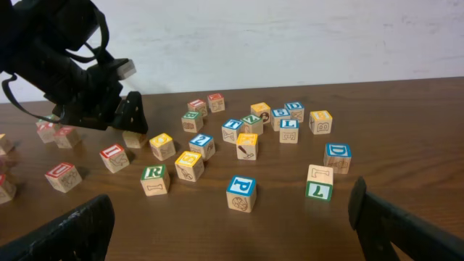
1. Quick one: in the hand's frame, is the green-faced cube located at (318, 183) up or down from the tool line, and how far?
Down: 106 millimetres.
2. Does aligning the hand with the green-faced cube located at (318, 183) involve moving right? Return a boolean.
True
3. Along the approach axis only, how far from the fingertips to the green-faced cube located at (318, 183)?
160 millimetres.
